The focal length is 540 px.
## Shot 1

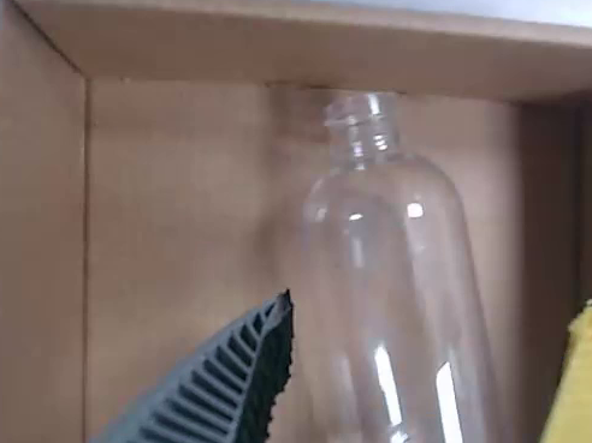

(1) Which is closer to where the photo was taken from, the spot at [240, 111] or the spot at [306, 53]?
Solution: The spot at [306, 53].
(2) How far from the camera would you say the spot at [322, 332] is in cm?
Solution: Roughly 15.3 centimetres.
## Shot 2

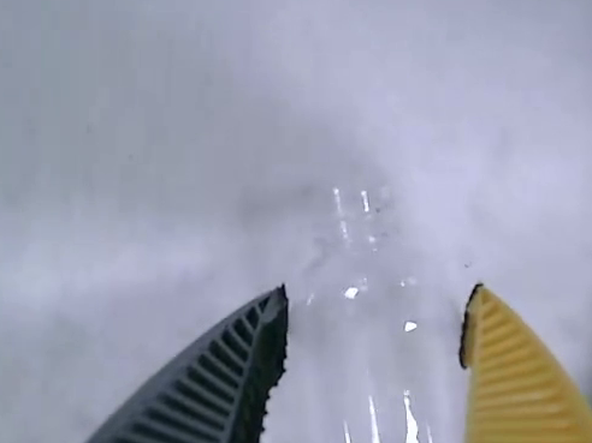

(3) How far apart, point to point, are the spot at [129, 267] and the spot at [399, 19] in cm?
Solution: Roughly 9.6 centimetres.
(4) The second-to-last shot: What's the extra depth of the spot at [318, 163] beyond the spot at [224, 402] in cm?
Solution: Roughly 6.7 centimetres.
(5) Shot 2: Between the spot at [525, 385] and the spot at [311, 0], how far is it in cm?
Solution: Roughly 10.3 centimetres.
